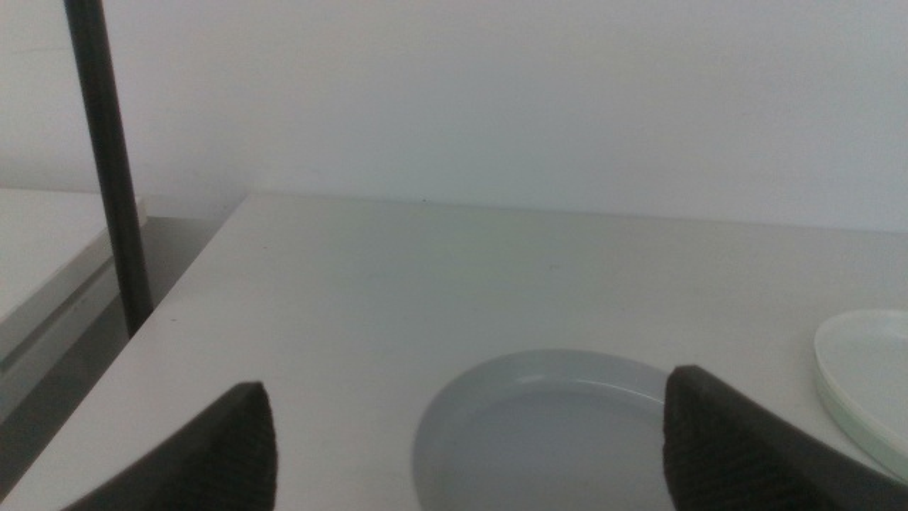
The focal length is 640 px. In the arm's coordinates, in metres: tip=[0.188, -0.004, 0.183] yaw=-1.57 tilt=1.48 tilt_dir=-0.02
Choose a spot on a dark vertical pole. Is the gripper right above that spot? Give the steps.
Dark vertical pole: at (131, 291)
Spot straight below the gripper: below the picture
Offset right in the picture ~ -0.203 m
Offset up in the picture ~ 0.286 m
Picture right, in the arm's axes = (cos(yaw), sin(yaw)) = (cos(-1.57), sin(-1.57)) = (0.001, -1.000)
Picture up, in the arm's axes = (-sin(yaw), cos(yaw)) = (1.000, 0.001)
Move = offset right * picture right + offset up * picture up = -0.203 * (0.001, -1.000) + 0.286 * (1.000, 0.001) = (0.286, 0.203) m
New position = tip + move = (0.188, -0.004) + (0.286, 0.203) = (0.474, 0.199) m
Distance to move = sqrt(0.286**2 + 0.203**2) = 0.351 m
Lined up (within 0.02 m)? 0.351 >= 0.02, so no
